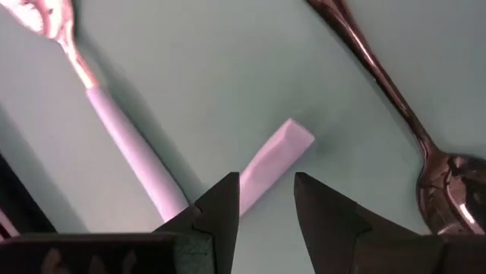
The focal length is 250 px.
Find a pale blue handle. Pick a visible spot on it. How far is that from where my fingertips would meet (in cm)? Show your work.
Where the fingertips would meet: at (267, 182), depth: about 11.0 cm
Pale blue handle: at (138, 157), depth: about 12.7 cm
Ahead = object depth - fingertip depth = 12.7 - 11.0 = 1.7 cm
Right of the fingertips: about -6.5 cm
Down from the fingertips: about -1.0 cm
Straight-line distance = sqrt(ahead^2 + right^2 + down^2) = sqrt(1.7^2 + (-6.5)^2 + (-1.0)^2) = 6.8 cm
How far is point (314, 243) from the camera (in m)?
0.08
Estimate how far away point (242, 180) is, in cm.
12.4
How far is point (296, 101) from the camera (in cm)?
10.9
